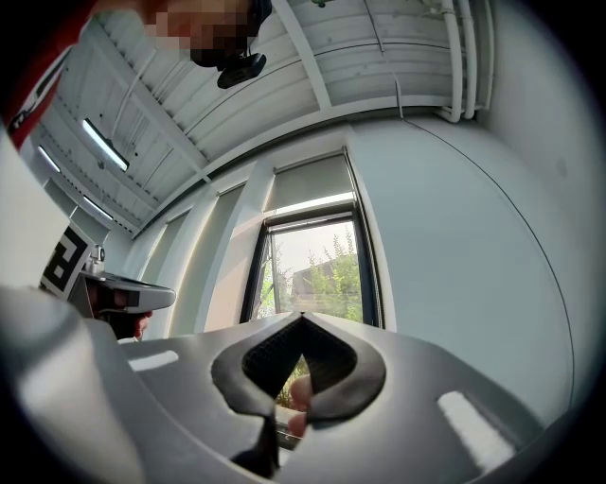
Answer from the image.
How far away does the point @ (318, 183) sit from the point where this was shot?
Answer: 111.1 centimetres.
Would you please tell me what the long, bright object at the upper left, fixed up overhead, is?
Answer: a ceiling light
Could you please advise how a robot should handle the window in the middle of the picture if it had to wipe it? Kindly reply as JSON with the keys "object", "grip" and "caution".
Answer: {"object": "window", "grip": "hold a soft cloth and wipe with light, even pressure", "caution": "keep hard gripper parts off the glass so it doesn't scratch or crack"}
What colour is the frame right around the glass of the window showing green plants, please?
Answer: The frame around the glass is black.
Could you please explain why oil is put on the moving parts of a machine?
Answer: Oil reduces friction, so the parts move smoothly and wear out more slowly.
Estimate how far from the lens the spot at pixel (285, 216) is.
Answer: 108.2 centimetres.
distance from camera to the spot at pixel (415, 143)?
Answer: 68.8 centimetres.
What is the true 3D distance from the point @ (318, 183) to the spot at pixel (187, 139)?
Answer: 186.8 centimetres.
